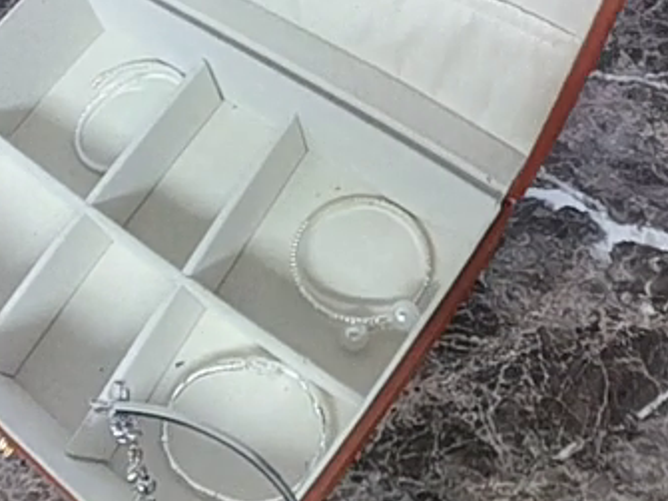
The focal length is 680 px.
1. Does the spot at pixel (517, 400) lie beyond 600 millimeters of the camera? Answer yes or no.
no
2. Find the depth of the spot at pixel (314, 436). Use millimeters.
262 millimeters
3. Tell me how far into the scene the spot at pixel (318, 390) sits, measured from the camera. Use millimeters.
266 millimeters
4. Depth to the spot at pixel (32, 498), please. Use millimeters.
266 millimeters
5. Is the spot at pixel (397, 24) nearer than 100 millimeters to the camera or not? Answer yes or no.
no
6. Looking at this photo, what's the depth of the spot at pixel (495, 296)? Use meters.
0.281 meters
